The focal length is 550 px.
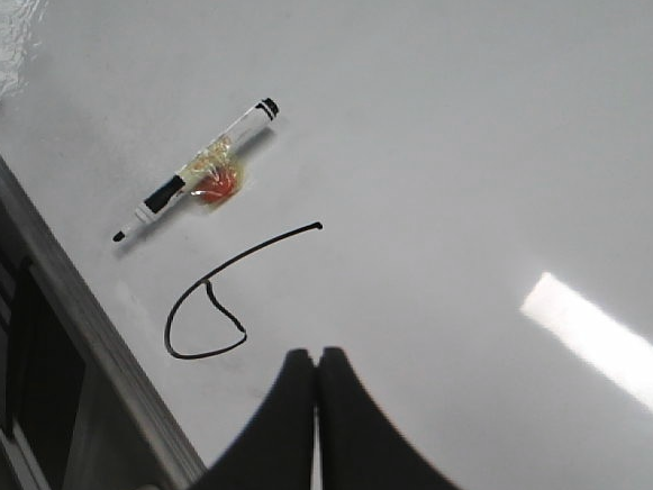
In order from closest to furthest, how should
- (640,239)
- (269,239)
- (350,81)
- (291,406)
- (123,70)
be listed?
(291,406) < (640,239) < (269,239) < (350,81) < (123,70)

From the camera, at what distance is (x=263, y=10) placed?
1.442ft

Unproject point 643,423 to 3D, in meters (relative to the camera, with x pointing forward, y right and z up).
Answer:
(0.263, 0.149, -0.084)

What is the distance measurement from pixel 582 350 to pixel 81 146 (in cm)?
36.7

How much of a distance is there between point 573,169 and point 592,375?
0.119 metres

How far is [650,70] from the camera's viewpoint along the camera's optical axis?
1.108 ft

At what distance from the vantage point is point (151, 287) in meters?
0.350

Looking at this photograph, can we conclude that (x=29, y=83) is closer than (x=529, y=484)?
No

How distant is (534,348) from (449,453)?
0.069 meters

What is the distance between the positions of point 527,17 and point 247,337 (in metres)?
0.283

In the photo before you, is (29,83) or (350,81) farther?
(29,83)

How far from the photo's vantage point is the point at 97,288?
357 mm

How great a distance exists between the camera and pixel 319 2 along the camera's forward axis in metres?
0.429

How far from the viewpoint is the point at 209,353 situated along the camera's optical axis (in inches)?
12.72

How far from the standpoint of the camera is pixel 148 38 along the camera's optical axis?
0.456 m

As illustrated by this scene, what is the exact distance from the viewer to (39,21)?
498mm

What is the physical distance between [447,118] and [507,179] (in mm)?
59

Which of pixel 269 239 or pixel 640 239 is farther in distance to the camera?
pixel 269 239

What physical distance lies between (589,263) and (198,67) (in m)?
0.311

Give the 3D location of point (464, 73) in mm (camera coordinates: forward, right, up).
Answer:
(369, 92, 115)

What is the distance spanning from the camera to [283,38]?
421 mm

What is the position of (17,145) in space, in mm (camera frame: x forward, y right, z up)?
(433, -243, 78)

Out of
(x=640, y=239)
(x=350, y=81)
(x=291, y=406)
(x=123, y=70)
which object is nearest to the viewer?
(x=291, y=406)
